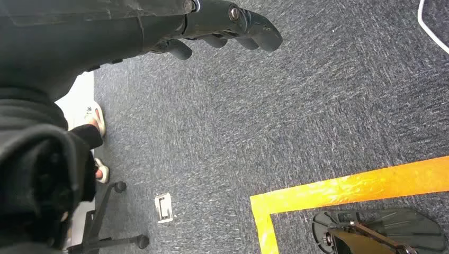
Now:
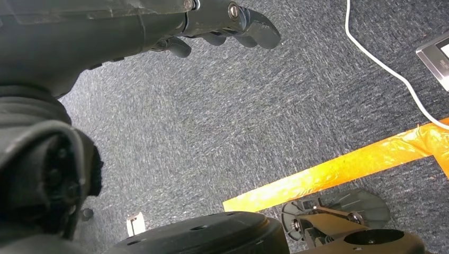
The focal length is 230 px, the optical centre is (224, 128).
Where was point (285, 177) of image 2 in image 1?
[320, 181]
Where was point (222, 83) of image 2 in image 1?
[259, 72]
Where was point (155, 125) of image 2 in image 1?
[187, 109]
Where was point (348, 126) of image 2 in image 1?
[404, 133]
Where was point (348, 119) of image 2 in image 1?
[405, 125]
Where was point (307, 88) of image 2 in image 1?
[357, 84]
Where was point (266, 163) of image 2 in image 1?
[300, 163]
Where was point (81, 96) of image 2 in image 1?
[120, 74]
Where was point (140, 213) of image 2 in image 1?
[167, 194]
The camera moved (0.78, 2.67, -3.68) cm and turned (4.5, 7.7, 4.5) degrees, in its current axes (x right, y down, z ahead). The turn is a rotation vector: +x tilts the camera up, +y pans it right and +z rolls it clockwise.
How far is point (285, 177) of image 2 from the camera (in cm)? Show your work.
In image 1: (320, 181)
Lens distortion: small
Corrected for the turn = (320, 181) rotated by (-4.5, -7.7, -4.5) degrees = (291, 191)
Disparity in y = 191 - 177 = 14 px
Pixels from centre = 191 - 128 = 63 px
Depth = (focal length × move down - pixels from centre × move ahead) / disparity = (230 × 2.67 - 63 × (-3.68)) / 14 = (614.1 - (-231.84)) / 14 = 845.94 / 14 = 60.4 cm
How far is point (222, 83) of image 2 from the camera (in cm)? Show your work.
In image 1: (259, 72)
Lens distortion: small
Corrected for the turn = (259, 72) rotated by (-4.5, -7.7, -4.5) degrees = (224, 90)
Disparity in y = 90 - 83 = 7 px, too small to triangulate
Depth ≈ 79.2 cm
